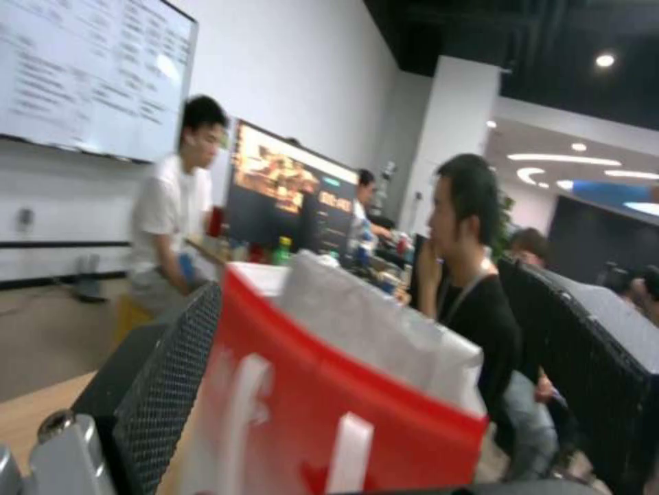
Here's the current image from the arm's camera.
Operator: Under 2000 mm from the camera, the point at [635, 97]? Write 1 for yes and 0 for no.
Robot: 0
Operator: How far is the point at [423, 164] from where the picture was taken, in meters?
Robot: I'd say 5.070 m.
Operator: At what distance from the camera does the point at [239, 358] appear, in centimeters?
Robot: The camera is 34.8 cm from the point at [239, 358].
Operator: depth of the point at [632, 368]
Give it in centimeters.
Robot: I'd say 6.9 cm.
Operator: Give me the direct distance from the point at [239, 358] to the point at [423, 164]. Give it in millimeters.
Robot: Approximately 5076 mm.
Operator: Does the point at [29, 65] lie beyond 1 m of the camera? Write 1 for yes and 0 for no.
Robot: 1
